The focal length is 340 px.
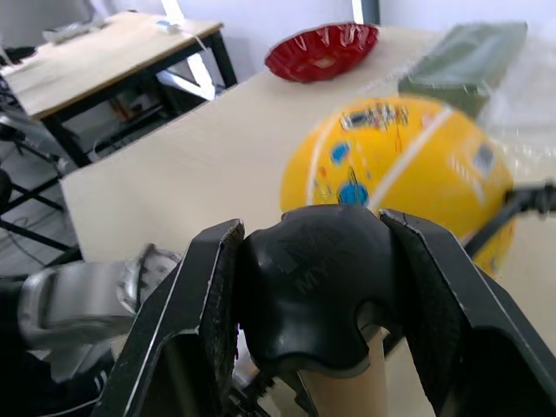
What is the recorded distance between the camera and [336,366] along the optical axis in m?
0.064

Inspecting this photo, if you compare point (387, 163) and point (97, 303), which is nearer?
point (387, 163)

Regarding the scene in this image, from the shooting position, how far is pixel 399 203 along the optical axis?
0.676ft

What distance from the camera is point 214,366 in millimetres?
60

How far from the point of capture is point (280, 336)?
0.068 m

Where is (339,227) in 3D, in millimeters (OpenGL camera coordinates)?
(14, -5, -79)

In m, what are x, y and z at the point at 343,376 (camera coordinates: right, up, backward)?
(0.013, -0.032, -0.064)

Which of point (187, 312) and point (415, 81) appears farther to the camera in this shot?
point (415, 81)

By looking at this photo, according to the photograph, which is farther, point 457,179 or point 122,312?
point 122,312

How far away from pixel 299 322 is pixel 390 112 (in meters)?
0.201

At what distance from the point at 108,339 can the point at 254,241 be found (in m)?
0.274

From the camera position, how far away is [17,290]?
0.261m

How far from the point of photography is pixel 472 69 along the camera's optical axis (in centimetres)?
44.3

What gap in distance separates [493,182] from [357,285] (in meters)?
0.192

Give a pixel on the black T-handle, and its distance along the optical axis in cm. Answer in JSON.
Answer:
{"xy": [311, 282], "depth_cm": 7.1}

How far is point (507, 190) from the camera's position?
221 mm

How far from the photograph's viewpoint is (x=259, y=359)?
0.070m

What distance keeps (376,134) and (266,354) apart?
0.186 meters
